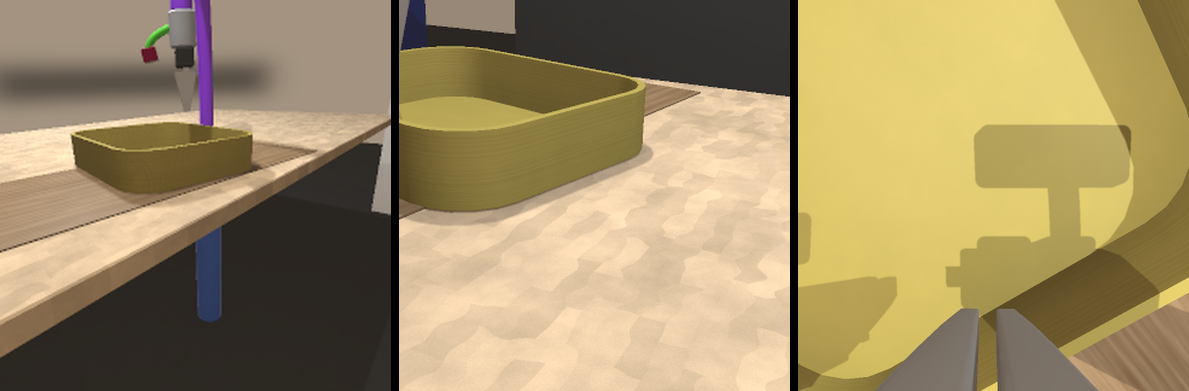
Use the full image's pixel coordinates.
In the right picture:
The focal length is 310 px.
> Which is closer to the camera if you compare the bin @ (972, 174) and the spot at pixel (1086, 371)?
bin @ (972, 174)
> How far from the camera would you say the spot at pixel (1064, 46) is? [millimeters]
174
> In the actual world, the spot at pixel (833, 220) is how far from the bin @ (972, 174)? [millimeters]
90
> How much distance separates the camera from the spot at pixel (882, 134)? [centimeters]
17.9
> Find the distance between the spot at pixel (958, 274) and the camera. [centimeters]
20.0
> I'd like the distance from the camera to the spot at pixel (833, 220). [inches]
7.4
